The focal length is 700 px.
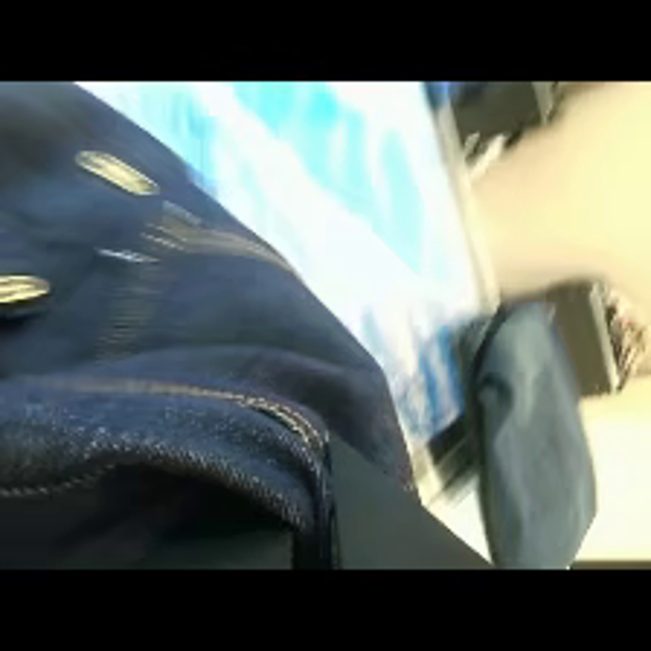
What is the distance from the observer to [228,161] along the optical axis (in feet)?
1.664

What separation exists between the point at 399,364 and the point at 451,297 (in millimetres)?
159

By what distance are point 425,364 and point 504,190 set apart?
34.1 cm

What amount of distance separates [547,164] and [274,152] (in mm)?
480

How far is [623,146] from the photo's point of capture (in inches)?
33.47

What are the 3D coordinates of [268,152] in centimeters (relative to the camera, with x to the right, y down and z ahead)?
(-2.7, -14.6, 55.2)

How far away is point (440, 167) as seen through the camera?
2.692 ft

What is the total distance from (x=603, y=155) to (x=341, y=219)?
0.430 m

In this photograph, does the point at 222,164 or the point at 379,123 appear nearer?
the point at 222,164

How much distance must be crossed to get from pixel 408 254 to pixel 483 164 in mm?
288

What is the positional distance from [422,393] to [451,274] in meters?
0.173

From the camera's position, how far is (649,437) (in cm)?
94.1

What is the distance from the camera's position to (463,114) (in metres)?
0.915

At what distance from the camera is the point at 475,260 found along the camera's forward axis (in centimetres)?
85.6

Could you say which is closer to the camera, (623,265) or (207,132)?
(207,132)

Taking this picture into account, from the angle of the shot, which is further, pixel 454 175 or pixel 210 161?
pixel 454 175

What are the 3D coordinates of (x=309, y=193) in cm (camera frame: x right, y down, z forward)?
(0.5, -12.1, 58.8)

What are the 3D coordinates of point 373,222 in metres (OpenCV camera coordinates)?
(0.067, -0.110, 0.669)

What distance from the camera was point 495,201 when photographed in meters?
0.926

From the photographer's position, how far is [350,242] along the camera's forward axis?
24.69 inches

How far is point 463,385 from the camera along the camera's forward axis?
2.488 ft
